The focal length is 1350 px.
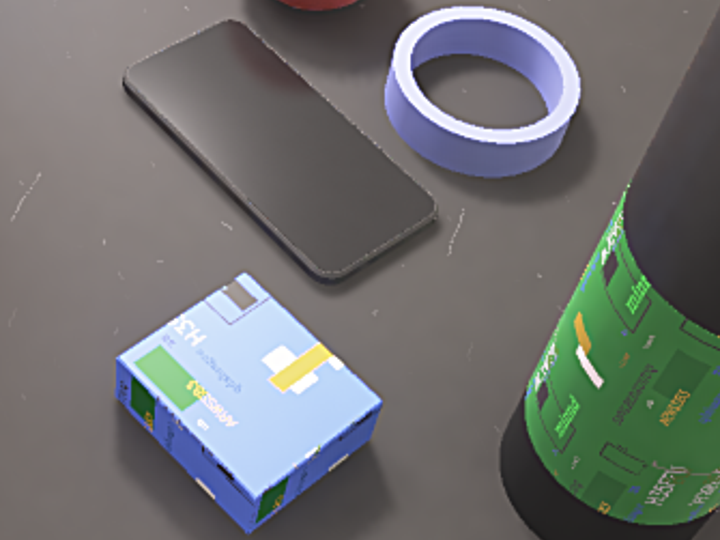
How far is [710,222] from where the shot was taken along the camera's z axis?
39.6cm

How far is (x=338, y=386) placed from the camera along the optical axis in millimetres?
535

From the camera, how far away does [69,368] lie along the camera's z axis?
21.79 inches

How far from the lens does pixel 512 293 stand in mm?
618

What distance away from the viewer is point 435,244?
62.9 centimetres

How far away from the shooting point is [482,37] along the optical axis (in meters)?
0.70

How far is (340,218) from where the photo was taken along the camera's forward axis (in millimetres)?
618

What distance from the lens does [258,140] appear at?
0.64 m
